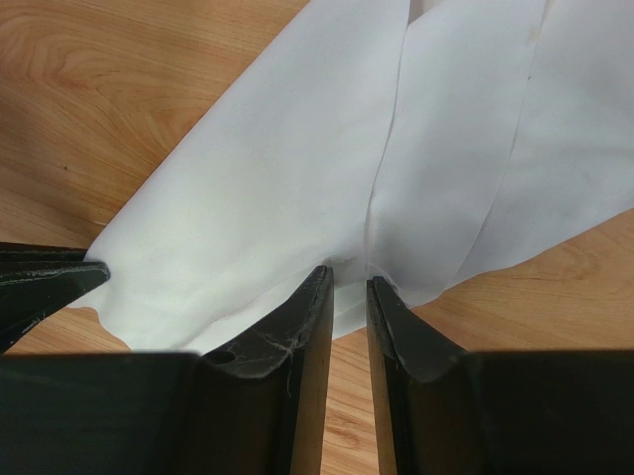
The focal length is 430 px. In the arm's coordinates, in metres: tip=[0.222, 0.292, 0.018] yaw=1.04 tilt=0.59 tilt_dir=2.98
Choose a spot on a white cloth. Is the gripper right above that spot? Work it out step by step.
White cloth: pixel (435, 132)
Spot straight below the gripper: (353, 280)
Error right in the picture: about 0.027 m
Error up in the picture: about 0.052 m
Picture right, in the arm's axes = (cos(yaw), sin(yaw)) = (cos(1.04), sin(1.04)) = (0.506, 0.862)
Picture up, in the arm's axes = (-sin(yaw), cos(yaw)) = (-0.862, 0.506)
Move = error right * picture right + error up * picture up = 0.027 * (0.506, 0.862) + 0.052 * (-0.862, 0.506) = (-0.031, 0.050) m
Target = tip + move = (0.222, 0.292) + (-0.031, 0.050) = (0.191, 0.342) m
Length of the move = sqrt((-0.031)^2 + 0.050^2) = 0.059 m
Lined up (within 0.02 m)? 0.059 >= 0.02, so no
